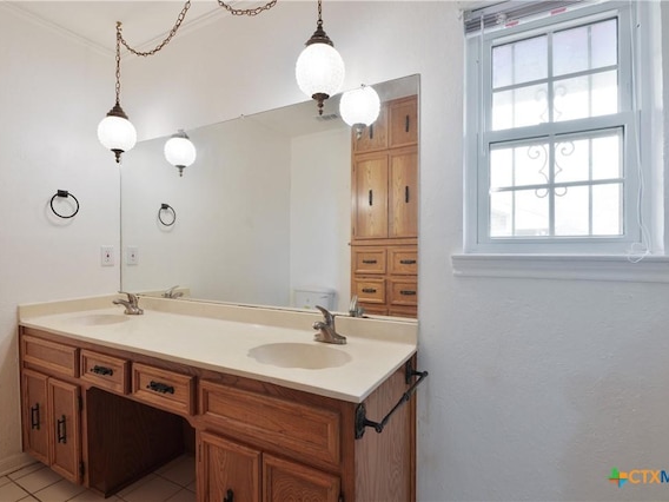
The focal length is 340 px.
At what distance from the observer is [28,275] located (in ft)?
6.05

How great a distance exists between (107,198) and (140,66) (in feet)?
2.85

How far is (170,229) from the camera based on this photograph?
83.5 inches

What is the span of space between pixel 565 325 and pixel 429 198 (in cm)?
62

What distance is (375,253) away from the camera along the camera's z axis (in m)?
1.44

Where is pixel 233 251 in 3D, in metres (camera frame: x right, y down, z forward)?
(-0.56, 0.00, 1.87)

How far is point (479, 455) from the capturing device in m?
1.21

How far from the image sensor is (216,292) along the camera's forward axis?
191cm

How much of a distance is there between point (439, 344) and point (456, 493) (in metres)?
0.54

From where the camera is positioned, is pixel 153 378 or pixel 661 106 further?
pixel 153 378

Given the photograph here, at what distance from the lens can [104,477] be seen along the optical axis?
5.23 feet

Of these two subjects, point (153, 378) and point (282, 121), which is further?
point (282, 121)

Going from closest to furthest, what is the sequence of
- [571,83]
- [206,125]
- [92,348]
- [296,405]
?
[296,405]
[571,83]
[92,348]
[206,125]

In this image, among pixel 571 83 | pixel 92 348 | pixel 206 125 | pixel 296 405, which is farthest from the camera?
pixel 206 125

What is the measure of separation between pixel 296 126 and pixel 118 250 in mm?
1544

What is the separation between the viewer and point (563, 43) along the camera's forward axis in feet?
3.88

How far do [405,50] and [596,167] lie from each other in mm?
805

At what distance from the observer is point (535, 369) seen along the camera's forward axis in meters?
1.13

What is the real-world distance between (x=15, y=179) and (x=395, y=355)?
84.1 inches

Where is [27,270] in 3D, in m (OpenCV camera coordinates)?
(-1.68, 0.11, 1.84)

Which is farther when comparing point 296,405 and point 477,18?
point 477,18

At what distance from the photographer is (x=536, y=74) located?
1222 millimetres

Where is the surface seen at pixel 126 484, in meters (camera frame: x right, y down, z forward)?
(-1.04, 1.17, 1.69)
